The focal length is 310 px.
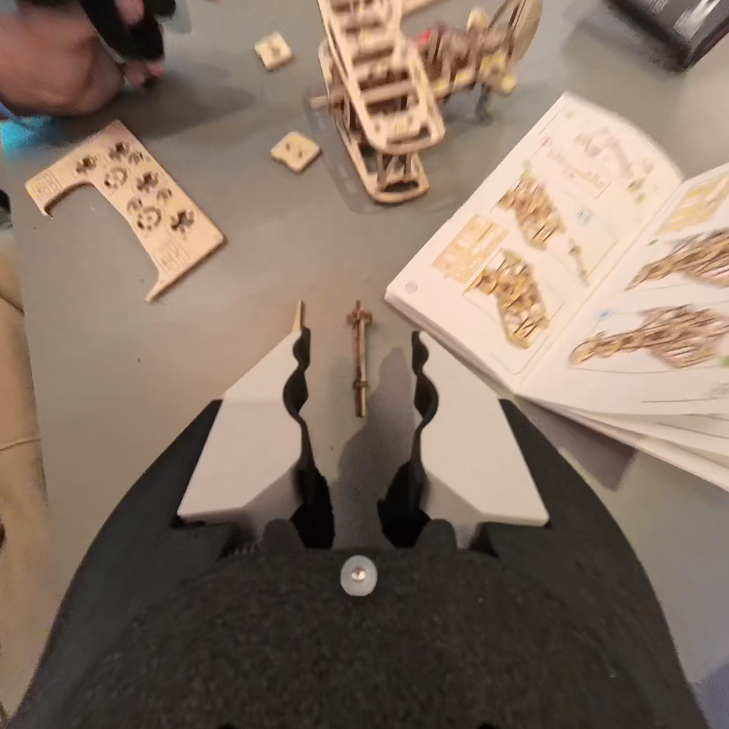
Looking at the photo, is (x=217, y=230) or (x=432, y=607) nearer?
(x=432, y=607)

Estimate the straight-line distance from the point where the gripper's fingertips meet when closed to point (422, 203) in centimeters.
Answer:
10.9

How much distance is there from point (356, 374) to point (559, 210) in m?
0.144

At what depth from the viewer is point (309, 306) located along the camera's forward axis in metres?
0.191

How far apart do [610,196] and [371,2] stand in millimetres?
168

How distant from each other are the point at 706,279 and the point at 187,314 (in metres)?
0.265

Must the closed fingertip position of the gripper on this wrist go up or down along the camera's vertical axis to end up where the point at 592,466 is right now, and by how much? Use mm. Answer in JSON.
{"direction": "down", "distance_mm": 65}

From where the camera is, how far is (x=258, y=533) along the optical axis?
6.5 cm

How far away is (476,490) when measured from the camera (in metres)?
0.067

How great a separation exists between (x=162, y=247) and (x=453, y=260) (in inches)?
7.68

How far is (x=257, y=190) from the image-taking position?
0.219 metres

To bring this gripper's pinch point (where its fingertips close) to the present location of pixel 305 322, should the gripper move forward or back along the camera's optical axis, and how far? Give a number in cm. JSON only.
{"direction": "forward", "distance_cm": 3.6}

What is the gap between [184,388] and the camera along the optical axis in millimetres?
185

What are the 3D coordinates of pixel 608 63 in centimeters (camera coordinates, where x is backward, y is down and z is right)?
(-21.1, -20.8, 16.9)

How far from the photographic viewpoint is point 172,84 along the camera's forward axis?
25.9cm

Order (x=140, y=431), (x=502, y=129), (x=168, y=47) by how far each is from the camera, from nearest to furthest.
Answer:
(x=140, y=431) < (x=502, y=129) < (x=168, y=47)

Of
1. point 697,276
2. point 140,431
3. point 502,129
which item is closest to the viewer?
point 697,276

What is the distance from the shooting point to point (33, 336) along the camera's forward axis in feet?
0.678

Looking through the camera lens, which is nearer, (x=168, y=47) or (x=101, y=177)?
(x=101, y=177)

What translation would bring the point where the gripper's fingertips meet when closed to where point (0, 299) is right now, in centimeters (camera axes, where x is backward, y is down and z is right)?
(-7.1, -3.2, -26.5)

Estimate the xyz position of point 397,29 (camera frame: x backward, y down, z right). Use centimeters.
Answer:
(-16.4, -18.0, 1.8)

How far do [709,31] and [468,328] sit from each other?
23.0 centimetres

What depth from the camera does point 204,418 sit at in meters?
0.086

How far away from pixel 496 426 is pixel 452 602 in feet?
0.154

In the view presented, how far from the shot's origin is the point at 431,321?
0.164 meters

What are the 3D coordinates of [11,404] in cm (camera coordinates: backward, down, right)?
(-19.9, 2.6, -23.0)
